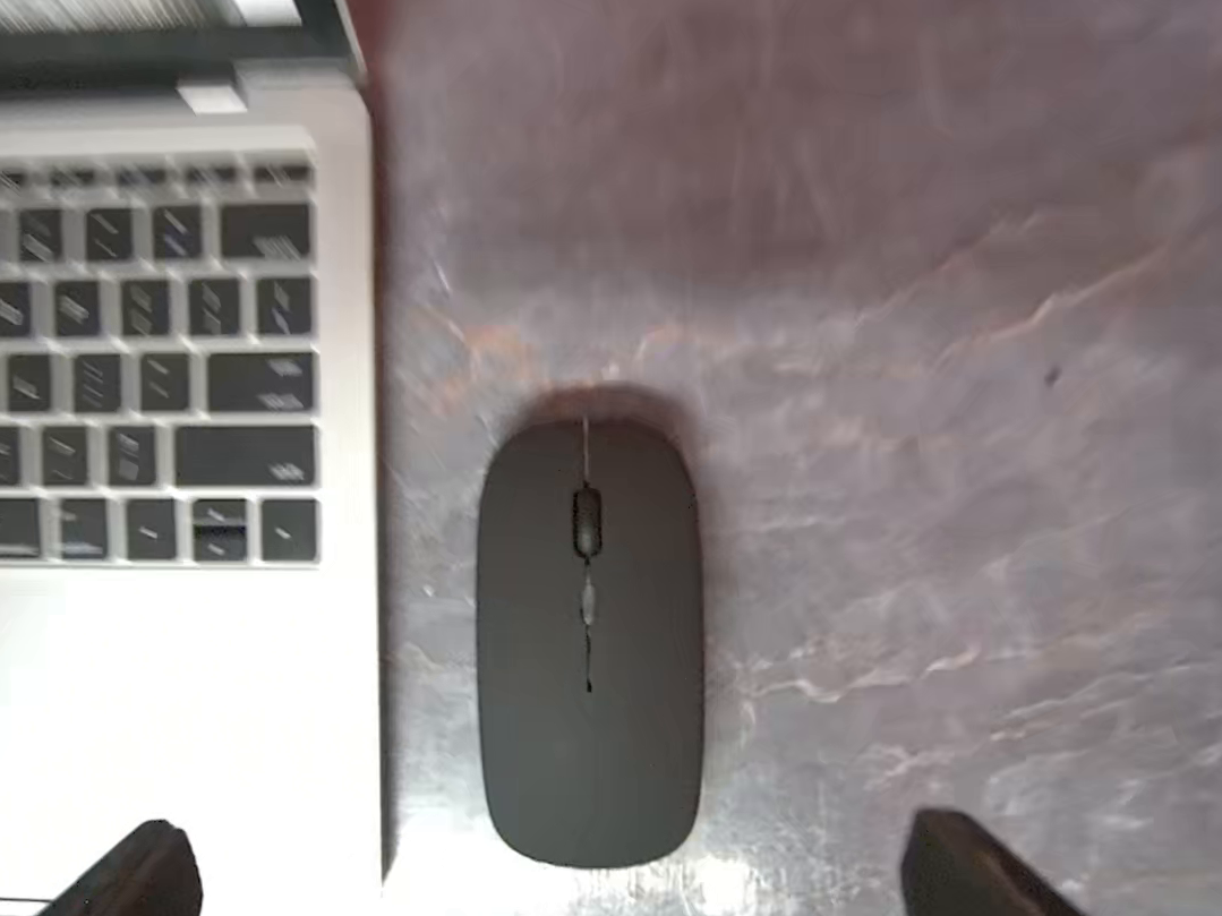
Prompt: Find the true width of the black mouse near x=589, y=506.
Response: Approximately 59 mm.

Prompt: Roughly how long would you say the black mouse near x=589, y=506 is?
Response: Approximately 110 mm.

